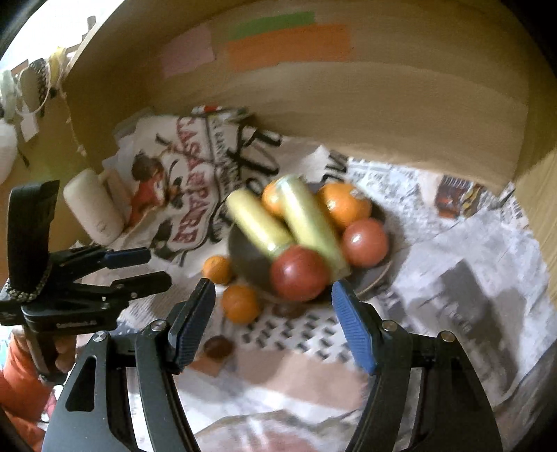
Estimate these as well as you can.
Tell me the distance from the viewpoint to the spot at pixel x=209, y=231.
30.0 centimeters
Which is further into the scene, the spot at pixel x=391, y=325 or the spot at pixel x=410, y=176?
The spot at pixel x=410, y=176
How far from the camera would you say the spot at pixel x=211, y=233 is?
29.5 centimeters
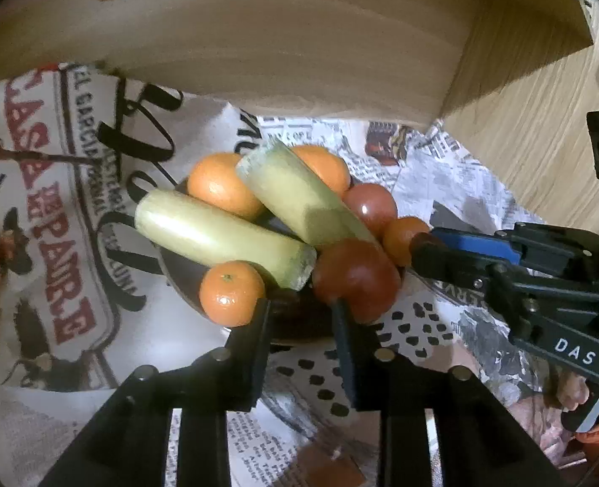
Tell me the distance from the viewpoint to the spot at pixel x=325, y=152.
19.4 centimeters
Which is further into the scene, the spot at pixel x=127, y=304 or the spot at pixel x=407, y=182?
The spot at pixel x=407, y=182
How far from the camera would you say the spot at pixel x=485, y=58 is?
25.1 centimeters
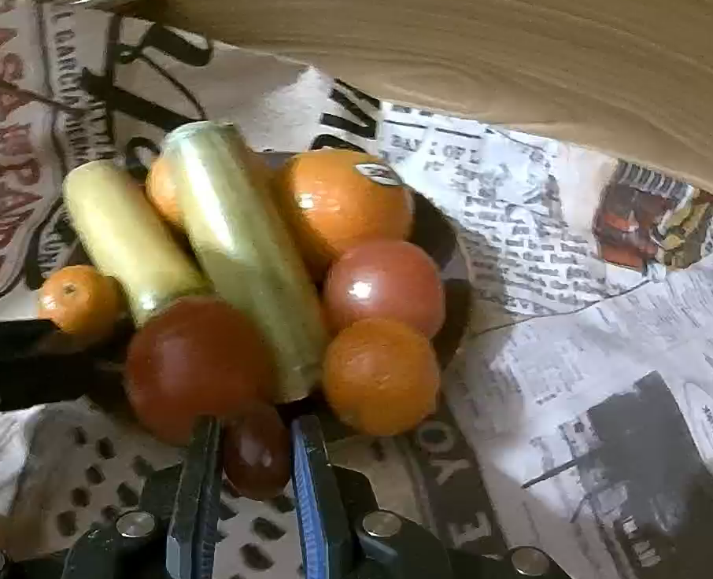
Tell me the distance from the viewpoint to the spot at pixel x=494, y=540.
15.2 centimeters
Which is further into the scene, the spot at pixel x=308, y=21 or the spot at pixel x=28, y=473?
The spot at pixel x=308, y=21
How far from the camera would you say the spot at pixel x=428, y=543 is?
7.4 centimeters
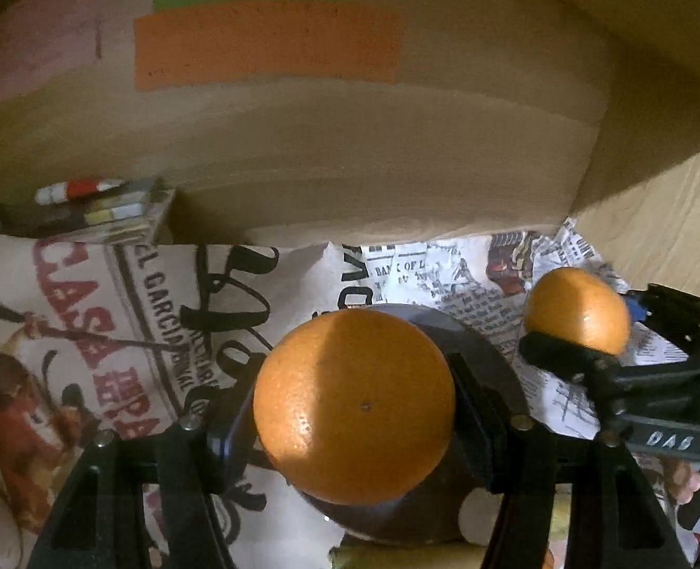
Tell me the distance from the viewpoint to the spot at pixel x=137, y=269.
14.7 centimeters
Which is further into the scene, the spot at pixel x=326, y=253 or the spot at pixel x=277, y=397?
The spot at pixel x=326, y=253
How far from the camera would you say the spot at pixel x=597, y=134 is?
30.4 centimeters
